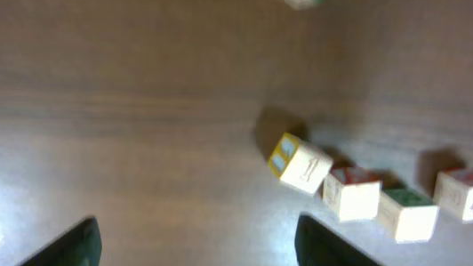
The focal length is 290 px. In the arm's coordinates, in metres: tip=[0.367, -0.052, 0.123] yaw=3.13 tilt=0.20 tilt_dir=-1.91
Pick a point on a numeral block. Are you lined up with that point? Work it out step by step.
Numeral block: at (407, 215)
Where the gripper would land: (188, 125)
Gap right in the image ≈ 0.175 m
Gap up in the image ≈ -0.069 m
Image right, in the arm's axes = (cos(yaw), sin(yaw)) = (cos(3.13), sin(3.13)) = (-1.000, 0.012)
Image up, in the arm's axes = (-sin(yaw), cos(yaw)) = (-0.012, -1.000)
Move = gap right × image right + gap up × image up = 0.175 × (-1.000, 0.012) + (-0.069) × (-0.012, -1.000) = (-0.174, 0.071) m
Goal = tip + move = (0.367, -0.052) + (-0.174, 0.071) = (0.193, 0.019) m
Distance to move = √((-0.174)² + 0.071²) = 0.188 m
Lined up (within 0.02 m)? 0.188 ≥ 0.02, so no
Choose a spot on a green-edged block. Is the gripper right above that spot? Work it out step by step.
Green-edged block: at (407, 197)
Where the gripper would land: (188, 125)
Gap right in the image ≈ 0.184 m
Gap up in the image ≈ -0.061 m
Image right, in the arm's axes = (cos(yaw), sin(yaw)) = (cos(3.13), sin(3.13)) = (-1.000, 0.012)
Image up, in the arm's axes = (-sin(yaw), cos(yaw)) = (-0.012, -1.000)
Move = gap right × image right + gap up × image up = 0.184 × (-1.000, 0.012) + (-0.061) × (-0.012, -1.000) = (-0.183, 0.063) m
Goal = tip + move = (0.367, -0.052) + (-0.183, 0.063) = (0.184, 0.011) m
Distance to move = √((-0.183)² + 0.063²) = 0.194 m
Lined up (within 0.02 m)? 0.194 ≥ 0.02, so no
